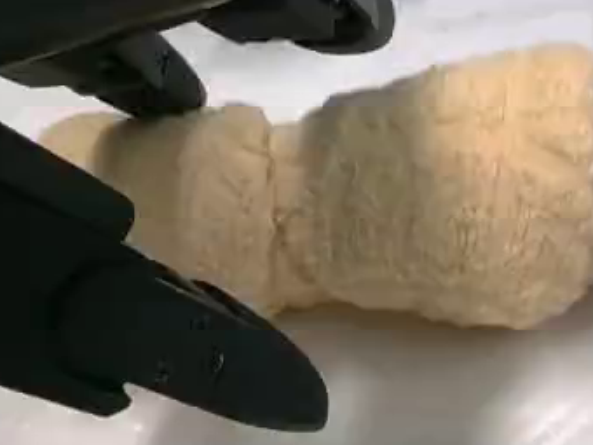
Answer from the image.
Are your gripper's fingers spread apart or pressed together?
Spread apart

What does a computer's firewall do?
It monitors network traffic and blocks connections that its rules don't allow.

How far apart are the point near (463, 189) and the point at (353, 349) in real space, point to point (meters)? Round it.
0.06 meters

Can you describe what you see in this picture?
Black gripper fingers are around the narrower end of a long, tan, rough-textured object with a crease across it, lying on a shiny white surface.

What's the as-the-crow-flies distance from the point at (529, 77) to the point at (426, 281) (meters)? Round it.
0.05 meters

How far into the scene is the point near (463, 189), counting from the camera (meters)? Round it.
That's 0.15 meters.

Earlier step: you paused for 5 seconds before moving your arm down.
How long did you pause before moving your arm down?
5 seconds

